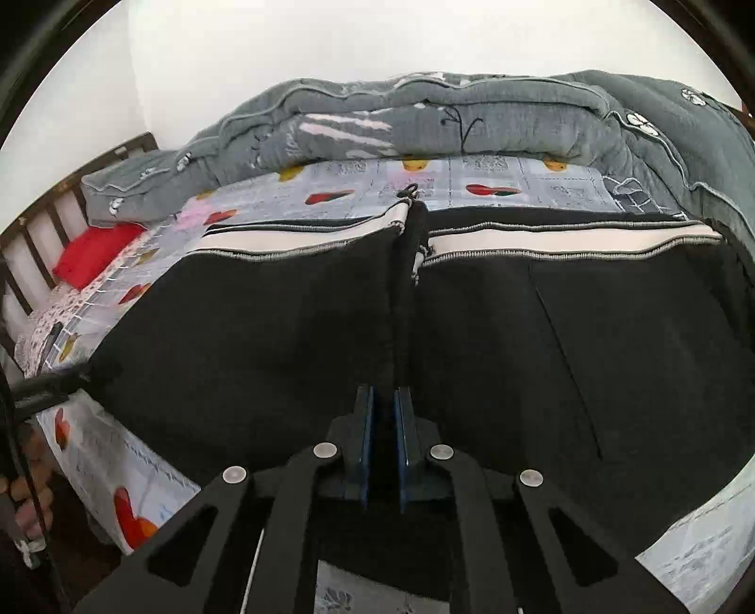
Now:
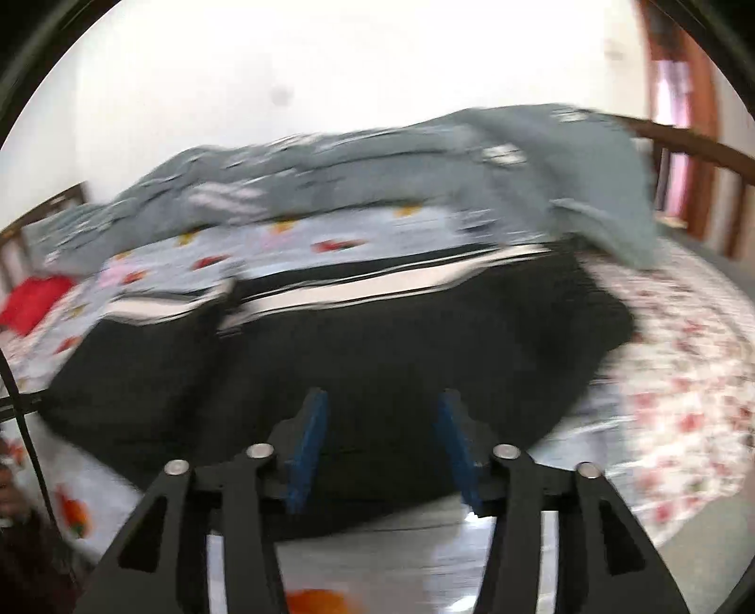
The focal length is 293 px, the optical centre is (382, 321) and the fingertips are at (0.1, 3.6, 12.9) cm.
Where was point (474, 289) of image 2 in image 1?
[671, 262]
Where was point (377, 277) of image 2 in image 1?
[581, 230]
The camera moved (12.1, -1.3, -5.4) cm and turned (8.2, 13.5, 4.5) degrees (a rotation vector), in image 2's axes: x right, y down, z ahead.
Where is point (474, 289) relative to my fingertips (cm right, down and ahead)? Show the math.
Match in image 1: (671, 262)
Lens distortion: too large to triangulate
Depth ~ 26.2 cm
Right of the camera ~ 8.6 cm
Down from the camera ~ -3.0 cm
Offset = (right, down, depth) - fingertips = (8.6, -3.0, 26.2) - (0.1, 3.6, 12.9) = (8.5, -6.6, 13.3) cm
Is that point where the fingertips would close? no
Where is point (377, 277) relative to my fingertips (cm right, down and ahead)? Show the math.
Match in image 1: (581, 230)
Lens distortion: too large to triangulate
Depth ~ 31.0 cm
Right of the camera = (x - centre x) * depth / focal length = (377 - 382) * 31.0 / 293 = -0.5 cm
Down from the camera = (y - centre y) * depth / focal length = (277 - 321) * 31.0 / 293 = -4.7 cm
Offset = (right, down, depth) - fingertips = (-0.5, -4.7, 31.0) - (0.1, 3.6, 12.9) = (-0.6, -8.3, 18.1) cm
Is that point where the fingertips would close? no
